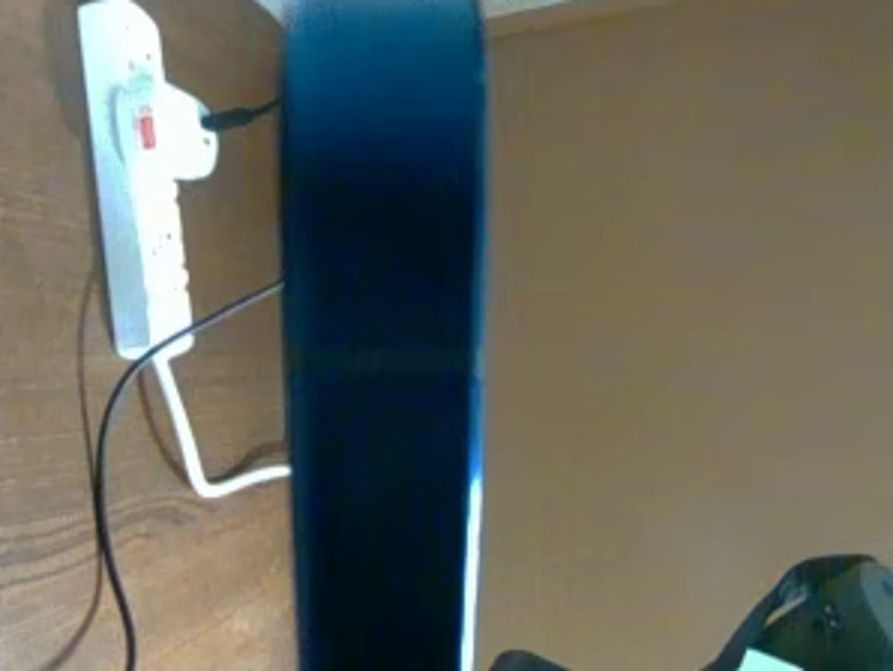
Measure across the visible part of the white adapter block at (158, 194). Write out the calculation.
True span ≈ 19.2 cm
Endpoints: (135, 4), (175, 331)
Span in pixels = sqrt((175 - 135)^2 + (331 - 4)^2) = 329 px
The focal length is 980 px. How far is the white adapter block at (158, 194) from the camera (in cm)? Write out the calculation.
Depth = focal length * true span / span in pixels = 980 * 19.2 / 329 = 57.2 cm
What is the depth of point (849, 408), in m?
0.891
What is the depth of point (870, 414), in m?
0.887
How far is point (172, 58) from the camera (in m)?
0.672
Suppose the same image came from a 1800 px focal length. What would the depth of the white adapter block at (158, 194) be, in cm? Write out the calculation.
Depth = focal length * true span / span in pixels = 1800 * 19.2 / 329 = 105.0 cm
